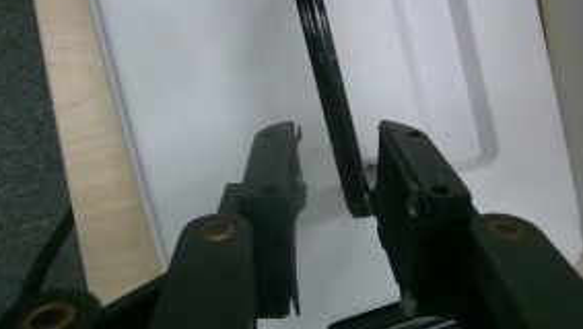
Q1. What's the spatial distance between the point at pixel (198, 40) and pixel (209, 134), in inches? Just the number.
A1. 1.5

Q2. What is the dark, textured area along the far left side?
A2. It looks like a dark grey carpeted floor.

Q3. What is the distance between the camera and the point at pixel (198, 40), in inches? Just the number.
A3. 6.7

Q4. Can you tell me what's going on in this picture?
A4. A dark robotic gripper is poised over a pale, smooth panel with a long, thin, shiny black object between its fingers, and a wooden surface and dark floor show at the side.

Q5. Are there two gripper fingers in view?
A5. Yes, there are two.

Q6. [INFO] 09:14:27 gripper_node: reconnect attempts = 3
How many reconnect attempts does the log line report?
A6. 3 attempts

